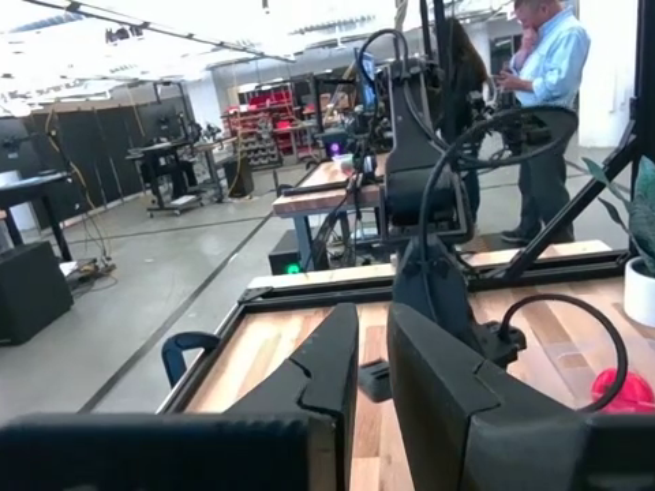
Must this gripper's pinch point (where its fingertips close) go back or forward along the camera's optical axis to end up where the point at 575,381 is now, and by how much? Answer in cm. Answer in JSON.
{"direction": "forward", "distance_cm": 41.1}

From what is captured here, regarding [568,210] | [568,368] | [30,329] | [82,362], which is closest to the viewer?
[568,368]

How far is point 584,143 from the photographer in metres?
4.39

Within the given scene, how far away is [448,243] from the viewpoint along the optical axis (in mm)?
392

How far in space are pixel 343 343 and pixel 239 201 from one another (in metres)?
5.56

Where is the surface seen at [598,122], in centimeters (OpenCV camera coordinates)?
(265.8, -121.2, 424.2)

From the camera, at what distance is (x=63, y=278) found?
3.36 metres

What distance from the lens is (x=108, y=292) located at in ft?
11.75

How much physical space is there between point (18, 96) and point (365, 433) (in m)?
5.74

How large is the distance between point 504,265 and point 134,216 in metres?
5.36

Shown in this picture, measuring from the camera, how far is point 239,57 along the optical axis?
5.02m

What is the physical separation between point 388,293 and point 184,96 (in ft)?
16.18

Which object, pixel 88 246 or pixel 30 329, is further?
pixel 88 246

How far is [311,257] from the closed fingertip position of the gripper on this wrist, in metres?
1.84

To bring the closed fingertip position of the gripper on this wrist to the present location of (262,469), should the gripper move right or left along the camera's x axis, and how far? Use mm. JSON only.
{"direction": "left", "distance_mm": 18}

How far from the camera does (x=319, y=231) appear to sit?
6.679 ft

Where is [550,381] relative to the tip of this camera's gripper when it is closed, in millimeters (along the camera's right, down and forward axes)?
(259, 146, 419)

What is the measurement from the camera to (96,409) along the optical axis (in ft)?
6.97

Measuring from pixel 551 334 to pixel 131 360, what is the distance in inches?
95.48

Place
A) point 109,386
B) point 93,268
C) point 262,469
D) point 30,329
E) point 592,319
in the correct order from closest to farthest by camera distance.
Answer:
point 262,469
point 592,319
point 109,386
point 30,329
point 93,268

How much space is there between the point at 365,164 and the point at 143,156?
4.01 metres

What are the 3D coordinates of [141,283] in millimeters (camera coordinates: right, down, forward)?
(-1540, 311, 3687)

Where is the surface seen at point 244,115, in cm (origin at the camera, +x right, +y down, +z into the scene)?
(-96.2, -152.4, 520.5)

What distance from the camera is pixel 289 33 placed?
491.1cm

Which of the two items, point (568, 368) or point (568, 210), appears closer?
point (568, 368)

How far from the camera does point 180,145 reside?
508.1 centimetres
